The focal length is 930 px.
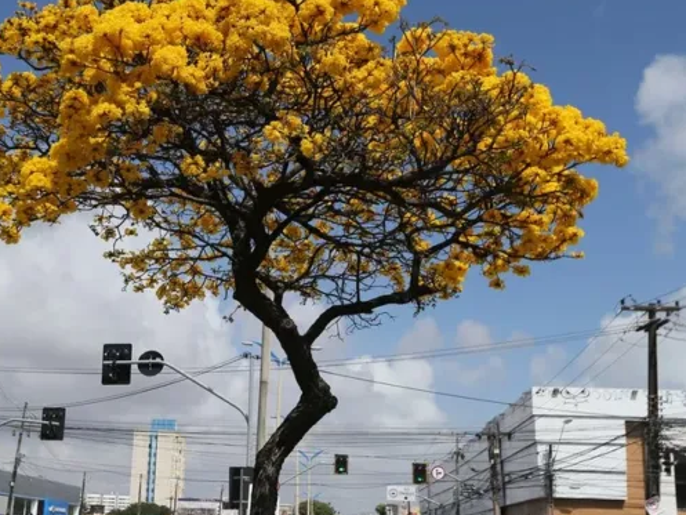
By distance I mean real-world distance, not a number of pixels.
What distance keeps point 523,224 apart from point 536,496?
38.6 meters

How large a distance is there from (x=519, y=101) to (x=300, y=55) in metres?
2.02

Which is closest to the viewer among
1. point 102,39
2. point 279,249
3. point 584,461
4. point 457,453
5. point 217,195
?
point 102,39

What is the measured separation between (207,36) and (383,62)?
1690 millimetres

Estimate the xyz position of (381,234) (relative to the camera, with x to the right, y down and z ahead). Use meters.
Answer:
(0.41, -0.25, 9.92)

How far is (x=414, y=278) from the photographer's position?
29.4ft

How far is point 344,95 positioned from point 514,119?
1.53m

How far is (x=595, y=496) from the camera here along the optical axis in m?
42.7

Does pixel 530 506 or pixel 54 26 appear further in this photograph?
pixel 530 506

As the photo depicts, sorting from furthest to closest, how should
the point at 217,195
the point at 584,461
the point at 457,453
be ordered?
the point at 457,453, the point at 584,461, the point at 217,195

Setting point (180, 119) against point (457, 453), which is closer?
point (180, 119)

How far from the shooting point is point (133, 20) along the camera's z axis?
7575 millimetres

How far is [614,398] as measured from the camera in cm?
4482

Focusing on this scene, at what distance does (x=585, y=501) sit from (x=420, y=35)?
125 feet

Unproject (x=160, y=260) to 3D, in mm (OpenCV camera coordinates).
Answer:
(-2149, 32, 10824)

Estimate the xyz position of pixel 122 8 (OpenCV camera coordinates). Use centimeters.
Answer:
(-184, -207, 763)

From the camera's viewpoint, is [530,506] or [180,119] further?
[530,506]

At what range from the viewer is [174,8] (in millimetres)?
7858

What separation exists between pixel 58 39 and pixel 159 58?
1.87 m

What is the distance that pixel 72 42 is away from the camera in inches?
300

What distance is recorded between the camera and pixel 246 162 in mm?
8470

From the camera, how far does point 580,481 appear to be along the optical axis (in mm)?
42821

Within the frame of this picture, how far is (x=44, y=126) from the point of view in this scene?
923 cm
